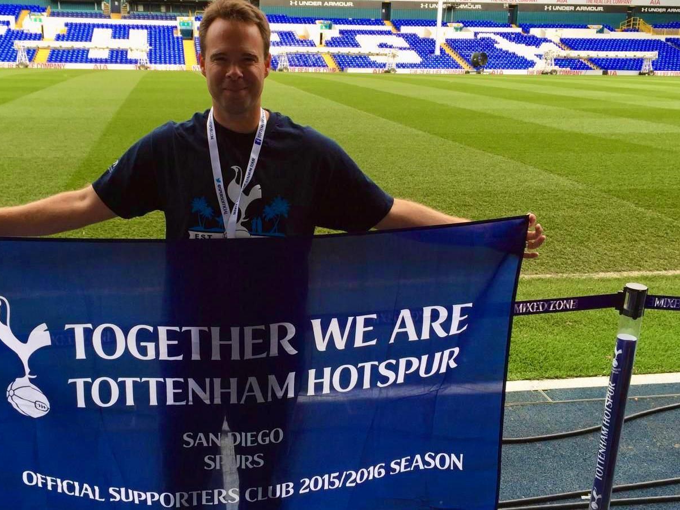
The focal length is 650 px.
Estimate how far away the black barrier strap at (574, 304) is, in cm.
241.2
